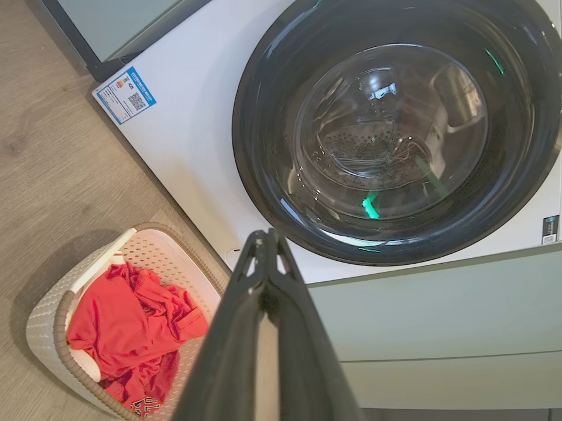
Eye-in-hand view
pixel x=487, y=407 compared to the laundry basket located at x=44, y=316, nearer:
laundry basket located at x=44, y=316
camera range to pixel x=132, y=207 (cm):
58.2
range to pixel x=389, y=250 (cm):
55.6
which farther pixel x=233, y=303 or pixel x=540, y=384:
pixel x=540, y=384
pixel x=163, y=352 depth (cm):
49.4
depth to pixel x=172, y=268 (cm):
51.2
